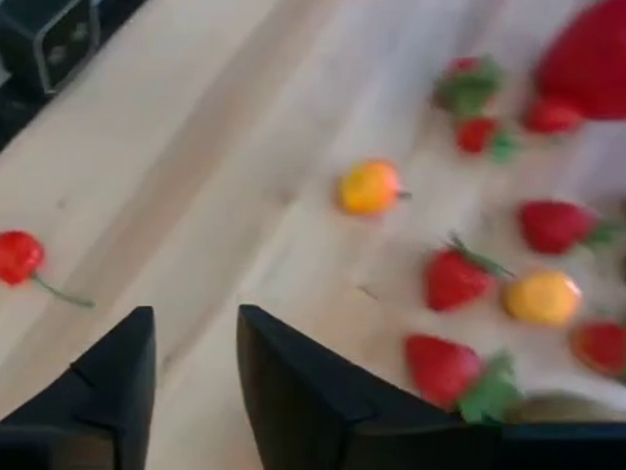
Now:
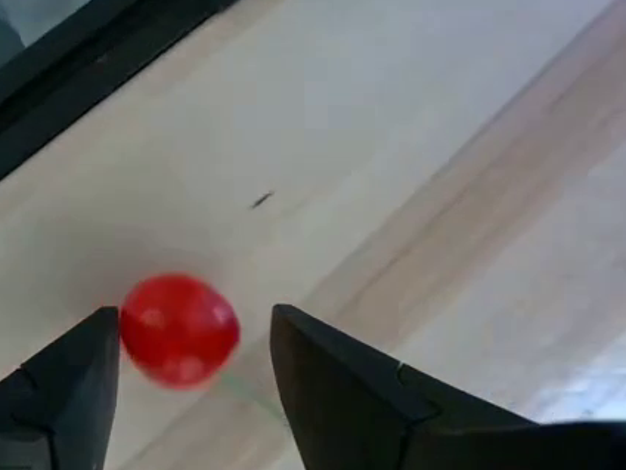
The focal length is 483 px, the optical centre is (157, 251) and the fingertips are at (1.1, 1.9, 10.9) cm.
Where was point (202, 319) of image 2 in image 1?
[27, 251]
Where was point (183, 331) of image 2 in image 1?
[19, 258]
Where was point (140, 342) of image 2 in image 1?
out of view
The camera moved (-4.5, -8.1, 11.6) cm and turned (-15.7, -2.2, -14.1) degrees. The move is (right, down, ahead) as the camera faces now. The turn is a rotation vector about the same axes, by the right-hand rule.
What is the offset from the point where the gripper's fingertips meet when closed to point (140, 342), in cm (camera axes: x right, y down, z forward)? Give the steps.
Match in image 1: out of view, so can't triangulate
Depth by eye: about 10.2 cm
Right of the camera = (x - centre x) * depth / focal length = (140 - 157) * 10.2 / 483 = -0.4 cm
Down from the camera = (y - centre y) * depth / focal length = (342 - 251) * 10.2 / 483 = 1.9 cm
Offset = (right, down, depth) - fingertips = (-0.4, 1.9, 10.2) - (1.1, 1.9, 10.9) = (-1.5, 0.0, -0.7) cm
Between the fingers? yes
